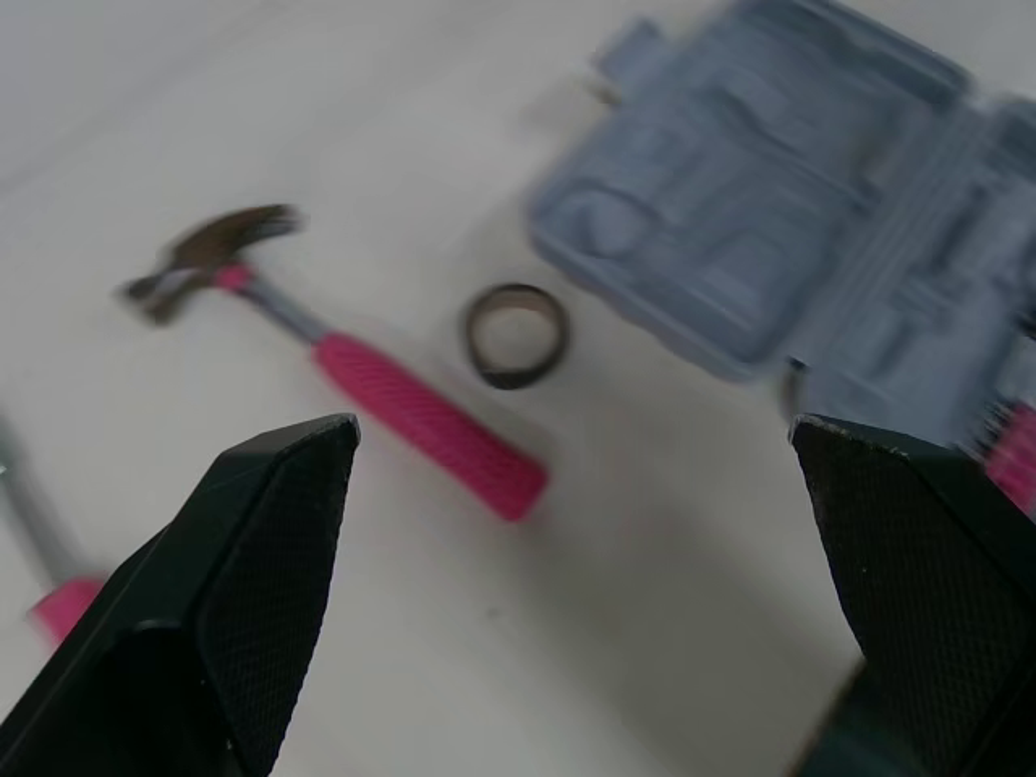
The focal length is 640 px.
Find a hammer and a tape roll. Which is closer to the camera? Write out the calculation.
Hammer: pixel (502, 476), depth ≈ 22.4 cm
Tape roll: pixel (505, 298), depth ≈ 26.2 cm
Comparison: 22.4 < 26.2
Closer: hammer
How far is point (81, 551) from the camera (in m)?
0.221
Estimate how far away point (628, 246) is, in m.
0.264
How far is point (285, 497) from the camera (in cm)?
7.3
